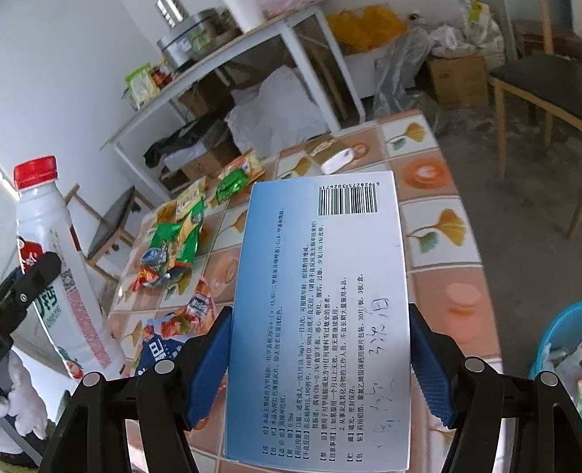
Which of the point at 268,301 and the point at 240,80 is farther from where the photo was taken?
the point at 240,80

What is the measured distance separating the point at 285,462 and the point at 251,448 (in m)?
0.01

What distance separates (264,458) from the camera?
7.8 centimetres

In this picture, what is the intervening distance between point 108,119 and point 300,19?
161.0 centimetres

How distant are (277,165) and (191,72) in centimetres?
61.4

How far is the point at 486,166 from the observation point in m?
0.81

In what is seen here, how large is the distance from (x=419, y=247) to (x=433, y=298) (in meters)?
0.06

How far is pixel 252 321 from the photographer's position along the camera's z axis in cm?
10.5

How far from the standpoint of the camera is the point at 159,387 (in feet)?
0.21

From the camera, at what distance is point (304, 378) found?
0.09 meters

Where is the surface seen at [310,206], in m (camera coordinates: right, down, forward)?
(0.008, -0.013, 0.121)

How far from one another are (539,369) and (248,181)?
626 mm

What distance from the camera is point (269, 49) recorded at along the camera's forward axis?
1.53m

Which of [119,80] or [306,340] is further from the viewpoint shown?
[119,80]

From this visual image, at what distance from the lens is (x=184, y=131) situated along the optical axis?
4.534 feet

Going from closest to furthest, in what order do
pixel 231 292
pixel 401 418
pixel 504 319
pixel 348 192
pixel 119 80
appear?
1. pixel 401 418
2. pixel 348 192
3. pixel 231 292
4. pixel 504 319
5. pixel 119 80

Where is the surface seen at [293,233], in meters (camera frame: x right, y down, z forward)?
(0.001, -0.001, 0.117)

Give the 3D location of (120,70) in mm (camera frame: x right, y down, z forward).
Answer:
(-1422, -1325, 1628)

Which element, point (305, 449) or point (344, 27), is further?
point (344, 27)

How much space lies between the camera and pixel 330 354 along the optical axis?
0.299 ft

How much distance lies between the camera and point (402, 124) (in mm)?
406

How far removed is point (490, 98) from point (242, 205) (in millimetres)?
1382

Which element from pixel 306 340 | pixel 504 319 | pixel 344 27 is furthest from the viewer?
pixel 344 27
